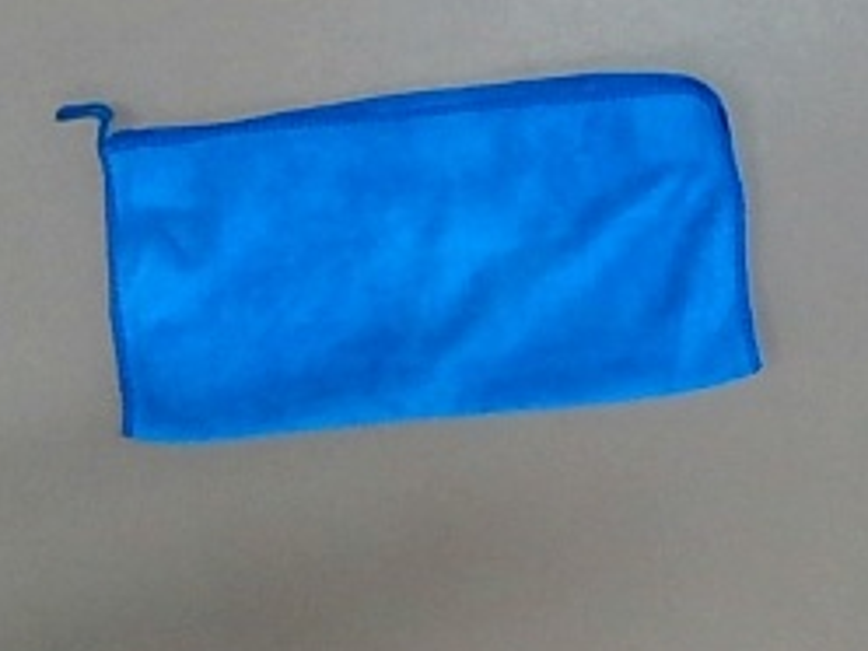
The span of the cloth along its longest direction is 294 mm.
